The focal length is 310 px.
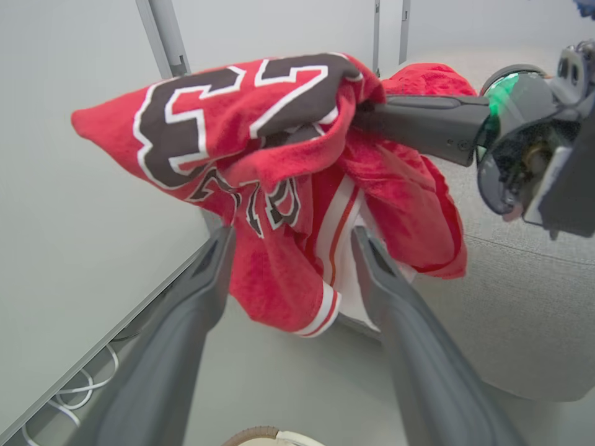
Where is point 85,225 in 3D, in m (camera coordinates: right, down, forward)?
(-0.367, 0.004, 0.524)

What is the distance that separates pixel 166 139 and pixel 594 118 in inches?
5.22

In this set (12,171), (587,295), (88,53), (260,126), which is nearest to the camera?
(260,126)

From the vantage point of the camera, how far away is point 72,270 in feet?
1.72

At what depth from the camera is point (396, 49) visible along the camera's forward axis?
1441mm

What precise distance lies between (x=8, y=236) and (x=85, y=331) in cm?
22.9

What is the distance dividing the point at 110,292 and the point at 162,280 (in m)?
0.12

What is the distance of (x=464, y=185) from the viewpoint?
372mm

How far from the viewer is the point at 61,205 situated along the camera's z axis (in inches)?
19.02

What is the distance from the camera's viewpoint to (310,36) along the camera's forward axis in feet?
3.08

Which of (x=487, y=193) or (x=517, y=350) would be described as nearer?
(x=487, y=193)

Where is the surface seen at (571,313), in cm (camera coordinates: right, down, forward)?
(27.7, 9.2, 29.5)

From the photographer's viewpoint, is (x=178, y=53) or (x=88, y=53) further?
(x=178, y=53)

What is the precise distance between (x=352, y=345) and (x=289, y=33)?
836 mm

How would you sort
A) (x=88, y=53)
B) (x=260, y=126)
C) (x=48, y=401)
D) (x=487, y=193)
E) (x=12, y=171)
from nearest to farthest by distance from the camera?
(x=260, y=126), (x=487, y=193), (x=12, y=171), (x=88, y=53), (x=48, y=401)

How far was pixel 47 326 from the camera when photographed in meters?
0.51

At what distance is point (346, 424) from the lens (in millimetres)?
503

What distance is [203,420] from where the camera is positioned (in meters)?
0.54

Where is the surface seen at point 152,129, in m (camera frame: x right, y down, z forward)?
(-0.052, -0.034, 0.108)

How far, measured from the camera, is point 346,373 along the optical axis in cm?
56.7

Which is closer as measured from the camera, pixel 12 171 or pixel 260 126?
pixel 260 126

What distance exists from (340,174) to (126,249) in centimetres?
57.8

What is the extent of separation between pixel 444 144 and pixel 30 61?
54.7 centimetres
